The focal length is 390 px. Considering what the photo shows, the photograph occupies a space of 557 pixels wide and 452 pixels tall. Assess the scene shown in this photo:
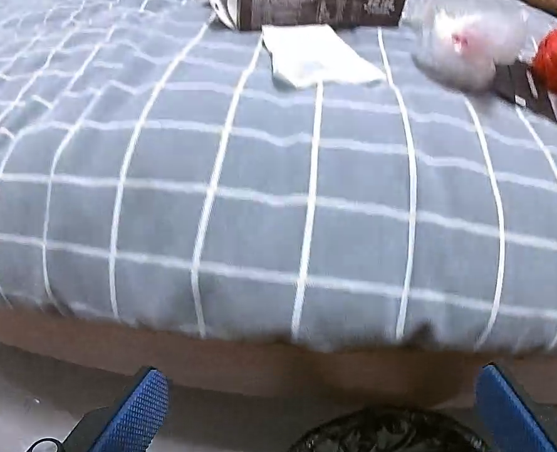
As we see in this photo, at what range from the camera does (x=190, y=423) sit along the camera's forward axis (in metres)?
0.568

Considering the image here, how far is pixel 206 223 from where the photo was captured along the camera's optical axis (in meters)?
0.178

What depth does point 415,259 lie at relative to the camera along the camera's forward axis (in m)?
0.167

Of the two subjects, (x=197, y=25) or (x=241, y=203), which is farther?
(x=197, y=25)

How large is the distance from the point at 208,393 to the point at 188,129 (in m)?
0.526

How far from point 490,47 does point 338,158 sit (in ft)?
0.451

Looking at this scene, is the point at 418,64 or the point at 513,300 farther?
the point at 418,64

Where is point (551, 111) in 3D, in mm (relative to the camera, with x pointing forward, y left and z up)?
(240, -212, 98)

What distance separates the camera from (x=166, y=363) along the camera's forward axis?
32.2cm

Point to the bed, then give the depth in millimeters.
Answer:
(323, 205), 176 millimeters

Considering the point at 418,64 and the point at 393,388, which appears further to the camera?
the point at 393,388

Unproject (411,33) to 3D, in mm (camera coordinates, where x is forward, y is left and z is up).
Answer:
(310, -116, 181)

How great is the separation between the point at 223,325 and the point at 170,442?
0.503 meters

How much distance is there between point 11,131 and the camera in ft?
0.708

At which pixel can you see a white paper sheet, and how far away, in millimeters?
[319,57], 258 millimeters

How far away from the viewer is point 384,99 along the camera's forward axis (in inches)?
8.66

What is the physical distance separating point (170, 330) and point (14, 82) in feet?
0.832

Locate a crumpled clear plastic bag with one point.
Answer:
[467, 40]

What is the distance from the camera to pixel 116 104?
213 millimetres

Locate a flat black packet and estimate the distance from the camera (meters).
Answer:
(526, 87), 0.257 meters

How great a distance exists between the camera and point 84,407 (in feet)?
1.889
